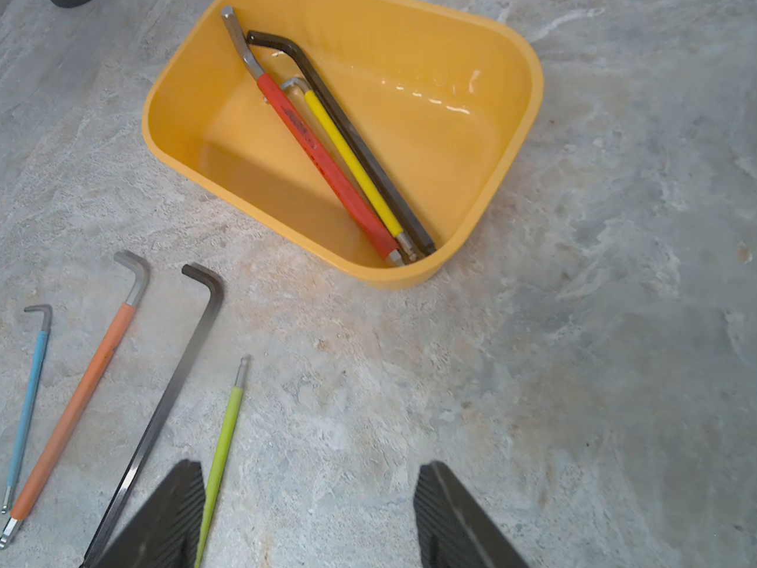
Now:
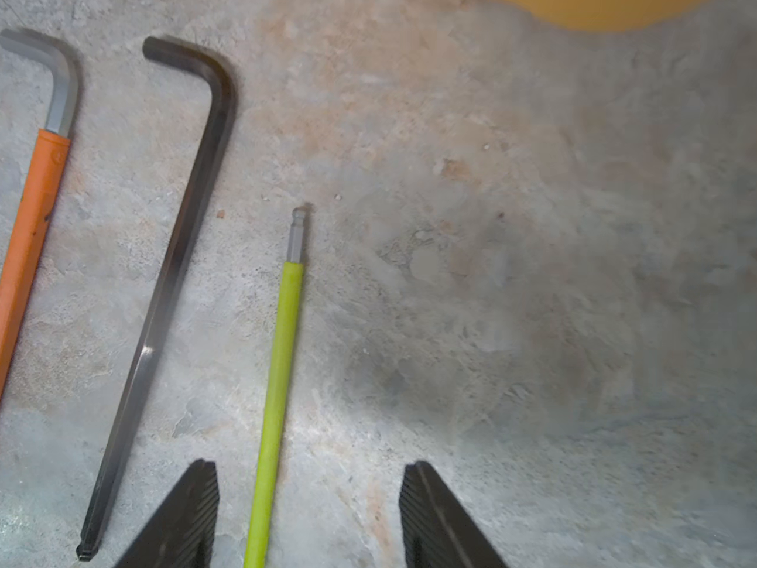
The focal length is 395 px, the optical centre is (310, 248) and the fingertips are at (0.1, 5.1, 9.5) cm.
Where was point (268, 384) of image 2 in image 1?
[214, 458]
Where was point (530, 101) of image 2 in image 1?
[360, 315]
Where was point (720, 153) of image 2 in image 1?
[445, 350]
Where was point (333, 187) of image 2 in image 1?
[264, 348]
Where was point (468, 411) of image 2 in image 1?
[321, 486]
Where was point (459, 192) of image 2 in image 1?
[325, 357]
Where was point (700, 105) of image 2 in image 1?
[435, 326]
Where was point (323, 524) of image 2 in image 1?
[233, 560]
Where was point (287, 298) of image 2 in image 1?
[232, 406]
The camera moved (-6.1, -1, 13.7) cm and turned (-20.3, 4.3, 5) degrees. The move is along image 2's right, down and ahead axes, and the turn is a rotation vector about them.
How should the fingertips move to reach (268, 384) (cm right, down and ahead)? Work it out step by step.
In image 1: (214, 458)
Lens distortion: small, but non-square pixels can throw off triangulation
Estimated depth ≈ 15.3 cm
Right of the camera ≈ -1.6 cm
Down from the camera ≈ 4.9 cm
Offset = (right, down, depth) - fingertips = (-1.6, 4.9, 15.3) - (0.1, 5.1, 9.5) = (-1.7, -0.2, 5.8) cm
Would the fingertips close on that exact spot? no
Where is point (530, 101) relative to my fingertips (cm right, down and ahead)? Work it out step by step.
In image 1: (360, 315)
Lens distortion: small
Corrected for the turn = (360, 315) rotated by (20.3, -4.3, -5) degrees = (329, 170)
Shift in x = 329 - 530 = -201 px
Pixels from centre = 329 - 310 = 19 px
Depth = (focal length · move right - pixels from centre · move ahead) / shift = (395 · (-6.1) - 19 · 13.7) / (-201) = (-2409.5 - 260.3) / (-201) = -2669.8 / (-201) = 13.3 cm
Right of the camera ≈ 7.4 cm
Down from the camera ≈ -4.6 cm
Offset = (right, down, depth) - fingertips = (7.4, -4.6, 13.3) - (0.1, 5.1, 9.5) = (7.3, -9.7, 3.8) cm
Would the fingertips close on that exact spot? no
